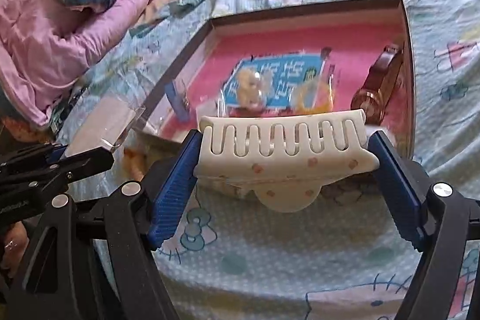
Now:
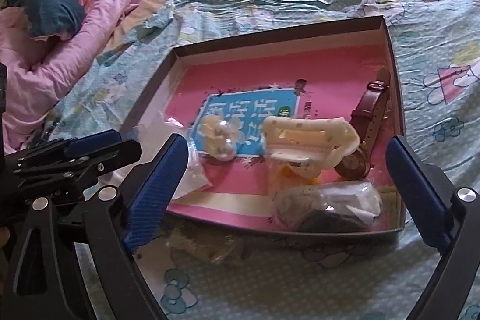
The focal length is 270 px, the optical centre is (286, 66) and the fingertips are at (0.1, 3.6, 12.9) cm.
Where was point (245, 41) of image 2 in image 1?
[276, 14]
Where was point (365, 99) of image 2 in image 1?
[381, 58]
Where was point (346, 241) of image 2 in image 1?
[360, 181]
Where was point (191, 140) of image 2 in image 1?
[222, 99]
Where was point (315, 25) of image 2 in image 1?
[340, 2]
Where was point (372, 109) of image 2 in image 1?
[387, 66]
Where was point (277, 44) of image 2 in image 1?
[305, 17]
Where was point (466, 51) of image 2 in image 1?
[474, 31]
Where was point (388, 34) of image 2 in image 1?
[405, 14]
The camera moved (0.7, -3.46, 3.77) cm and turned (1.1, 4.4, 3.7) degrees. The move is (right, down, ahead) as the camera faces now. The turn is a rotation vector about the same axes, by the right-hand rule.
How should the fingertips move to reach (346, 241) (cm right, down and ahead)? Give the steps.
Match in image 1: (360, 181)
Lens distortion: too large to triangulate
Depth: about 15.0 cm
Right of the camera: about 4.0 cm
Down from the camera: about 11.8 cm
Offset = (right, down, depth) - fingertips = (4.0, 11.8, 15.0) - (0.1, 3.6, 12.9) = (3.9, 8.2, 2.1) cm
Between the fingers? no
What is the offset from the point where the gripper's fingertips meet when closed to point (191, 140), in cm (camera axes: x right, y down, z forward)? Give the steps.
Match in image 1: (222, 99)
Lens distortion: too large to triangulate
Depth: about 26.9 cm
Right of the camera: about -10.2 cm
Down from the camera: about 8.0 cm
Offset = (right, down, depth) - fingertips = (-10.2, 8.0, 26.9) - (0.1, 3.6, 12.9) = (-10.3, 4.4, 14.0) cm
Between the fingers? no
